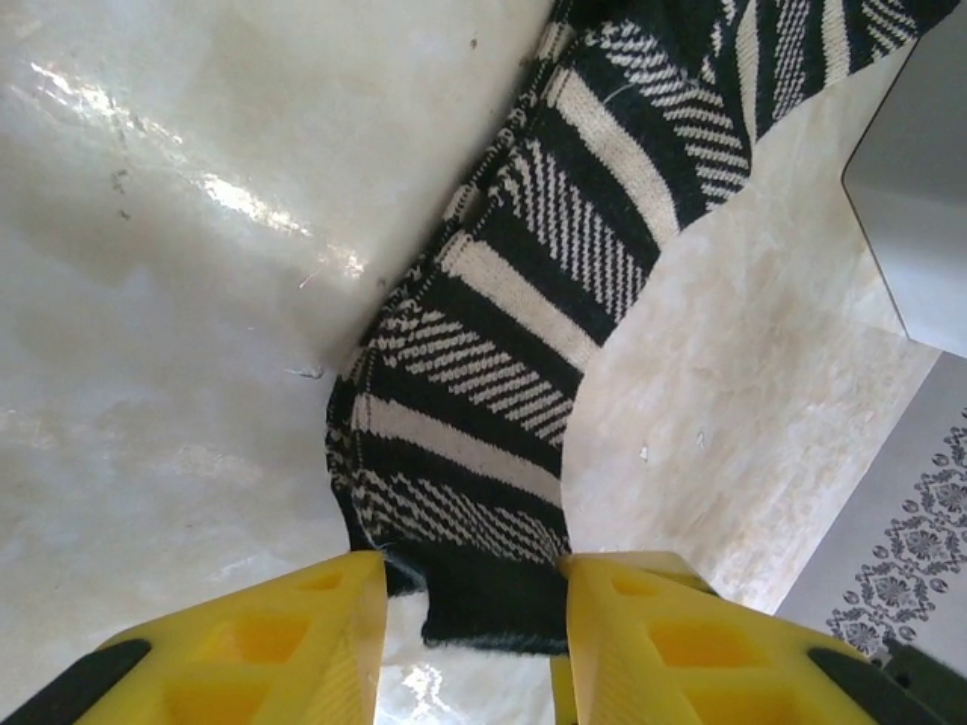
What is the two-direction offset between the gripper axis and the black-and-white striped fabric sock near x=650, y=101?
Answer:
right by 1.8 inches, then up by 2.6 inches
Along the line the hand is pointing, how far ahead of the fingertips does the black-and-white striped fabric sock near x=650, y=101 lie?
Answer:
4.1 inches
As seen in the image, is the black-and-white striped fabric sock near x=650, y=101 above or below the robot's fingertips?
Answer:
above
